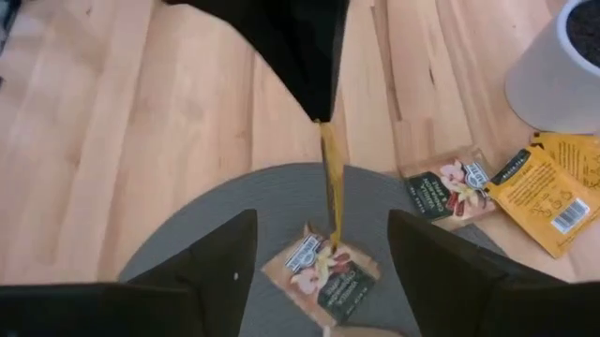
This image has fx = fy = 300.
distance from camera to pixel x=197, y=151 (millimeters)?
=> About 302 millimeters
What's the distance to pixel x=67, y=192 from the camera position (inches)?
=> About 11.9 inches
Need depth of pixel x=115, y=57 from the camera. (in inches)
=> About 14.3 inches
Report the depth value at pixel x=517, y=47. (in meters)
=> About 0.308 meters
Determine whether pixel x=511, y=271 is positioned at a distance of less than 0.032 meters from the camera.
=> No
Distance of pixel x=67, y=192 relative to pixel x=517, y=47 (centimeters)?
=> About 48.0 centimeters
